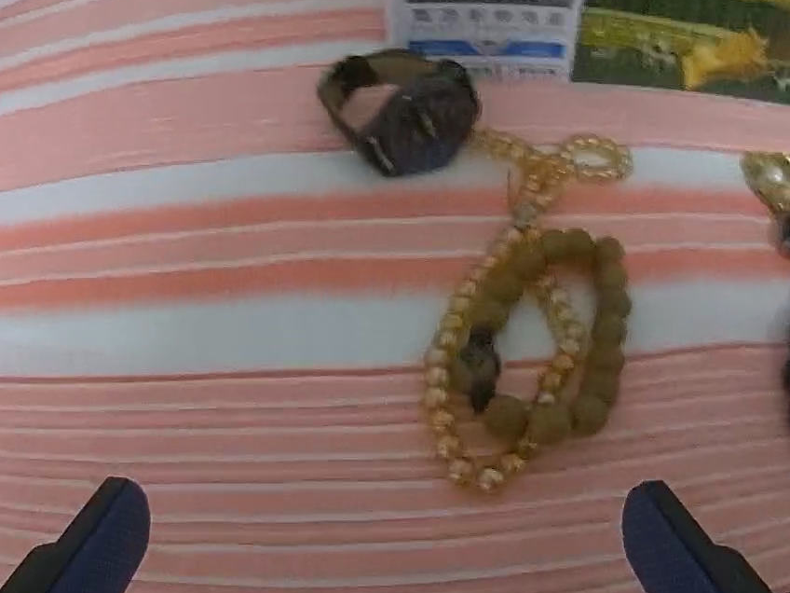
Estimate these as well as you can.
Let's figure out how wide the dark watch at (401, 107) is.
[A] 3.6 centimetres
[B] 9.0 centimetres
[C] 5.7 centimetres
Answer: C
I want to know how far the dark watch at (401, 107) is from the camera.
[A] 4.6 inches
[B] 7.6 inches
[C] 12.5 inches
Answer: B
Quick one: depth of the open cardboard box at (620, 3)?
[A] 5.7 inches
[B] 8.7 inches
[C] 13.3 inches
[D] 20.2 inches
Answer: B
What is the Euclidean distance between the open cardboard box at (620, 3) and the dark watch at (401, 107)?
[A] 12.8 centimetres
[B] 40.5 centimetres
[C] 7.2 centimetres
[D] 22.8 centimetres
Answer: A
